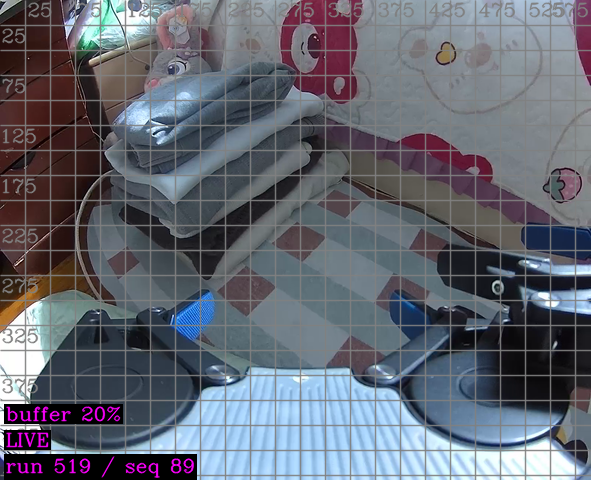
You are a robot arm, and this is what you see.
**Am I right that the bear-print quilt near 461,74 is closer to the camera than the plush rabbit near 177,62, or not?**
Yep.

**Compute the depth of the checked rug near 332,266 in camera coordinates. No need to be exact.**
46cm.

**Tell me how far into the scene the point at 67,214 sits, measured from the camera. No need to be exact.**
48cm.

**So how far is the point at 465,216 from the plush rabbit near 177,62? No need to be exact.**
79cm.

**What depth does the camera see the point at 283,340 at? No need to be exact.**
38cm.

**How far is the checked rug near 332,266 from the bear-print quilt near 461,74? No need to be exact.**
39cm.

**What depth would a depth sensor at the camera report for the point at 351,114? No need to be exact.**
51cm.

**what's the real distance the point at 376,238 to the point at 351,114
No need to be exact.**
25cm.

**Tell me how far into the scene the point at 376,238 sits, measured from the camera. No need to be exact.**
50cm.

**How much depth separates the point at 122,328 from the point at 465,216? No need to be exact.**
39cm.

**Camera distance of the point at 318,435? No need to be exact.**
4cm.

